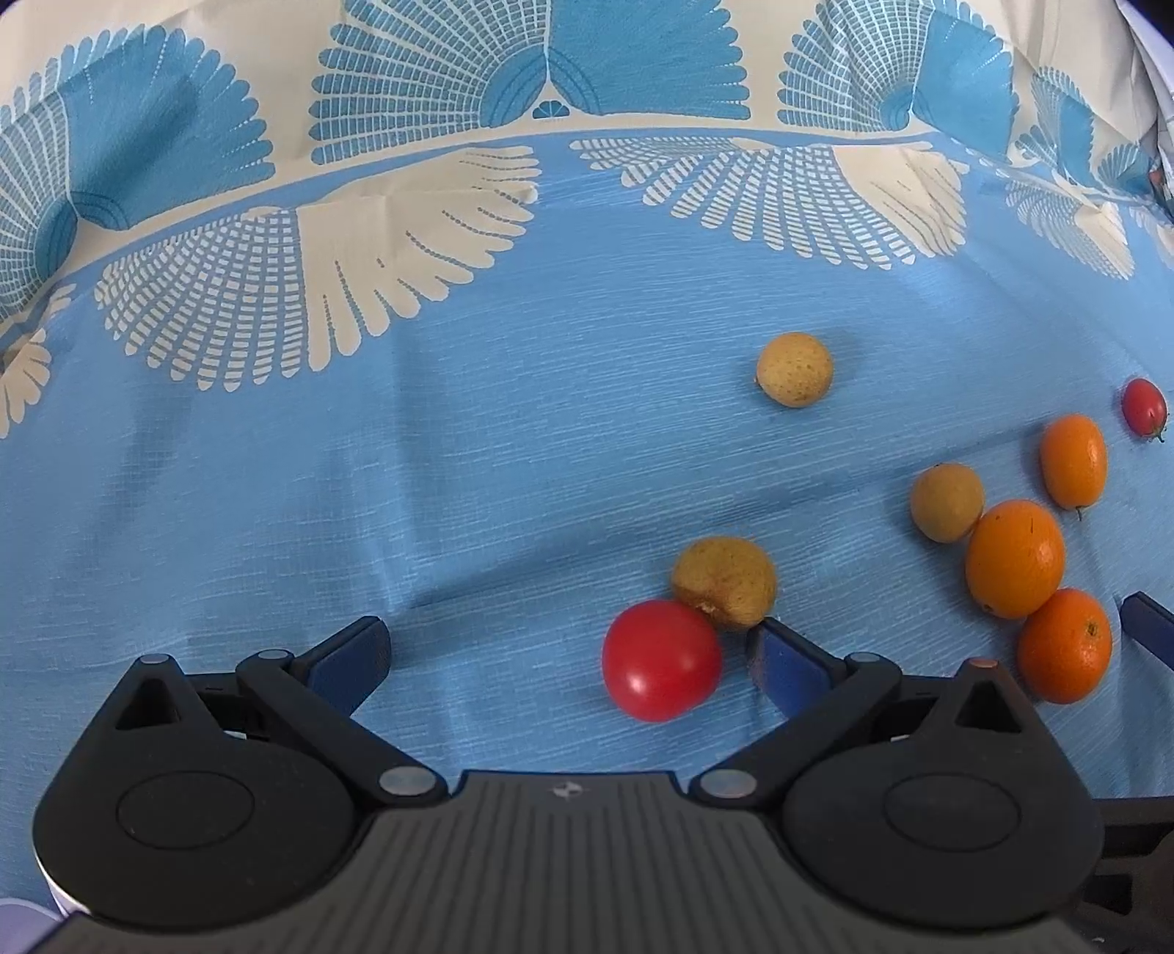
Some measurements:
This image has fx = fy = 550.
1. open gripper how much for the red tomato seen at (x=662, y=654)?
around 0.030 m
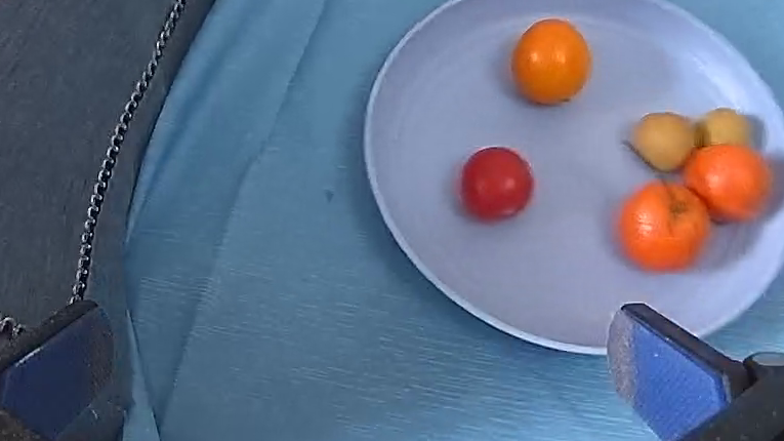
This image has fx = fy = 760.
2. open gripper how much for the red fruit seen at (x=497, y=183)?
around 0.031 m
